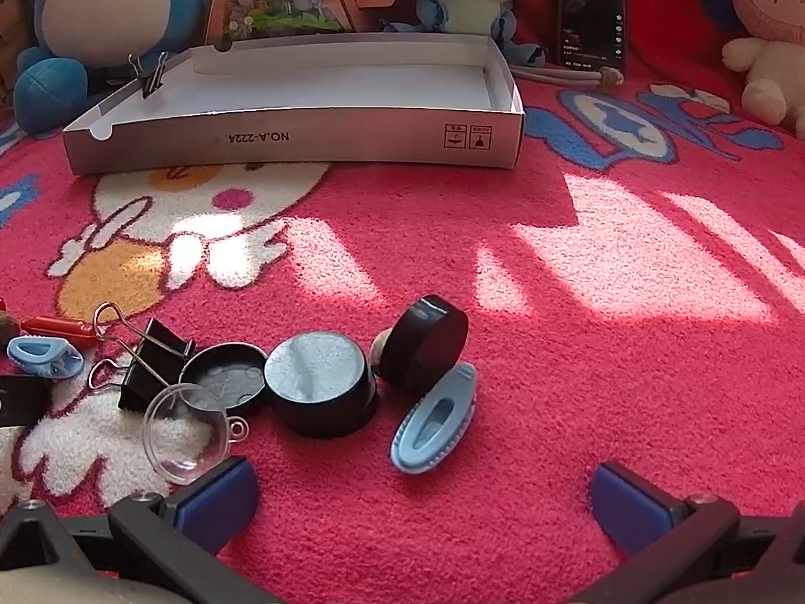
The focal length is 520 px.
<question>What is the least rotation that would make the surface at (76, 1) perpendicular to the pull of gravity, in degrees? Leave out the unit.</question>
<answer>77</answer>
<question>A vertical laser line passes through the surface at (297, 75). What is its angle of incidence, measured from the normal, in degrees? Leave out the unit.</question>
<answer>2</answer>
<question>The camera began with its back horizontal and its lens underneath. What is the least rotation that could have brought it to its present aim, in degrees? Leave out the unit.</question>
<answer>49</answer>
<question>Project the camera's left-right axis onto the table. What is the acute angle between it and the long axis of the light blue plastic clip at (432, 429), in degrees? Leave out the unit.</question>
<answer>50</answer>
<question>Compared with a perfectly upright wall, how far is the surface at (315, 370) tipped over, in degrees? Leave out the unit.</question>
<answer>87</answer>
